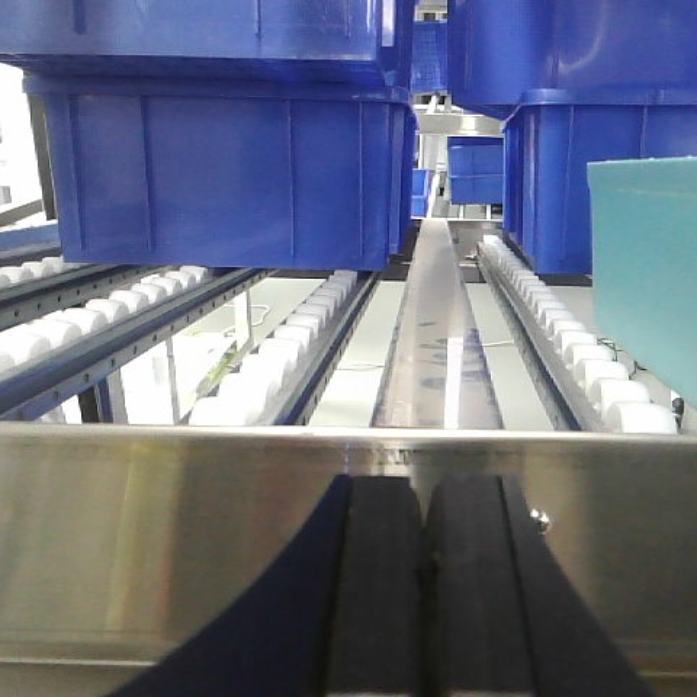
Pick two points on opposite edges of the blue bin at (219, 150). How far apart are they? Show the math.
Physical size ≈ 16.8 cm
Opposite edges: (216, 264), (221, 81)
Size in the image = sqrt((221 - 216)^2 + (264 - 81)^2) = 183 px
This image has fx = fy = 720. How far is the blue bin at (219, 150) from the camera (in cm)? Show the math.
Distance = focal length * physical size / size in the image = 720 * 16.8 / 183 = 66.1 cm
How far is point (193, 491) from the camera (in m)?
0.208
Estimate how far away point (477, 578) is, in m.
0.082
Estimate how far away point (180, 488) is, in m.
0.208
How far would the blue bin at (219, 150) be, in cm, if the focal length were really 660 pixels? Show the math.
Distance = focal length * physical size / size in the image = 660 * 16.8 / 183 = 60.6 cm
